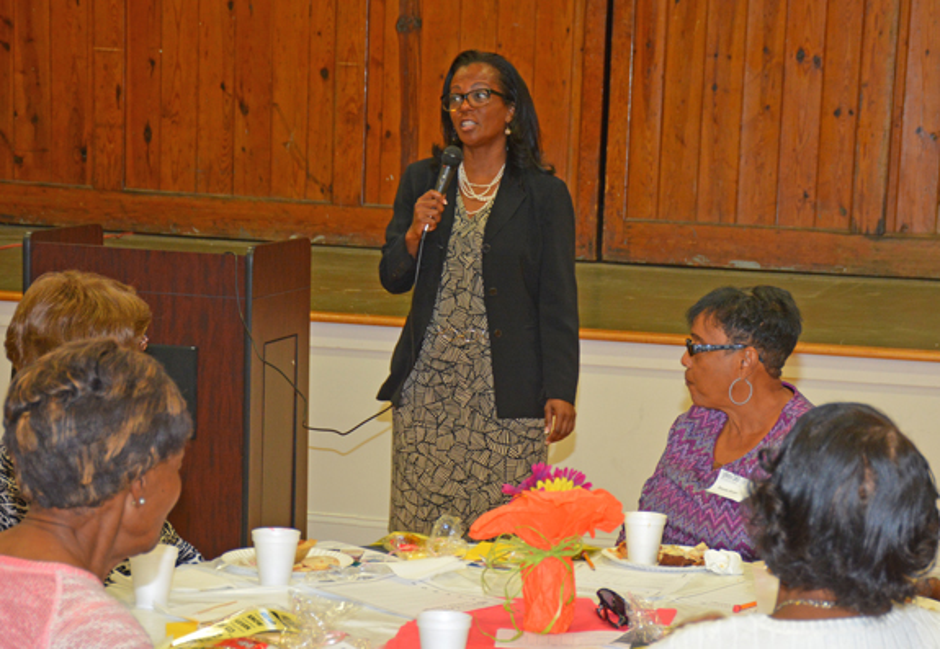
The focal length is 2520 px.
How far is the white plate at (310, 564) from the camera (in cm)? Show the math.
Edge pixels: (214, 562), (352, 560)
Actual span ≈ 27.8 cm
Span in the image = √((352 − 214)² + (562 − 560)²) = 138 px
Depth = focal length × actual span ÷ span in the image = 2520 × 27.8 ÷ 138 = 507.7 cm
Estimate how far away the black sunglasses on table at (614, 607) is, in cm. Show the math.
Edge pixels: (612, 589), (612, 626)
Actual span ≈ 6.9 cm
Span in the image = 626 − 589 = 37 px
Depth = focal length × actual span ÷ span in the image = 2520 × 6.9 ÷ 37 = 469.9 cm
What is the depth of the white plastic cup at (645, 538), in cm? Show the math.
Edge pixels: (645, 511), (645, 565)
Actual span ≈ 10.9 cm
Span in the image = 565 − 511 = 54 px
Depth = focal length × actual span ÷ span in the image = 2520 × 10.9 ÷ 54 = 508.7 cm
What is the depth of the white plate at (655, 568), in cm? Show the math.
Edge pixels: (601, 550), (706, 571)
Actual span ≈ 21.6 cm
Span in the image = √((706 − 601)² + (571 − 550)²) = 107 px
Depth = focal length × actual span ÷ span in the image = 2520 × 21.6 ÷ 107 = 508.7 cm
